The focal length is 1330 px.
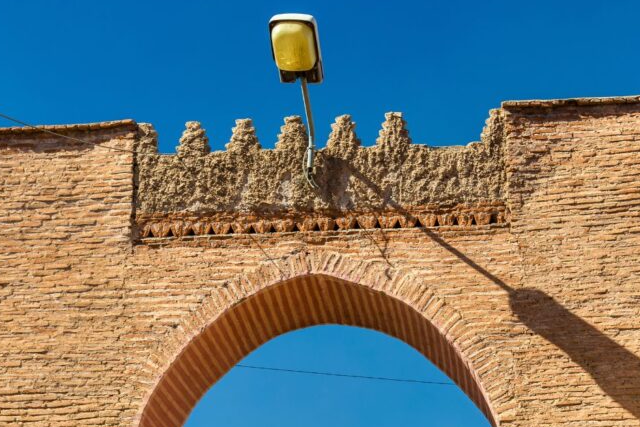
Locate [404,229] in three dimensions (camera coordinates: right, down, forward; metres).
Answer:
(0.55, 0.10, 8.58)

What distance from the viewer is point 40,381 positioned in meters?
8.38

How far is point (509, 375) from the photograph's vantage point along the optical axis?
8108 mm

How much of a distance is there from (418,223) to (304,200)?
76 cm

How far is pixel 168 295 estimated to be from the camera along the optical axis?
8.53 m

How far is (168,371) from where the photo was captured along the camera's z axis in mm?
8339

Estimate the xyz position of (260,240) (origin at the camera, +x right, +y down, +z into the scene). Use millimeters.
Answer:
(-387, 176, 8650)

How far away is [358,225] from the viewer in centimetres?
866

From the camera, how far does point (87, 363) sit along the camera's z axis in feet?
27.6

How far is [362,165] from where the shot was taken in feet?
29.0

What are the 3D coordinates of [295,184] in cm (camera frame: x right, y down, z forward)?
(-16, -19, 878)

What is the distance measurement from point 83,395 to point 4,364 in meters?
0.57

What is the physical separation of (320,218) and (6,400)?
2.31 m

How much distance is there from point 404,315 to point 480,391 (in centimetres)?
70

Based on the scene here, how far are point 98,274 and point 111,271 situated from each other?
0.29 feet

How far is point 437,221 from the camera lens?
8599 millimetres

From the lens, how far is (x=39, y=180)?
898 cm

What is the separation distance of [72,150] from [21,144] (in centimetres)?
36
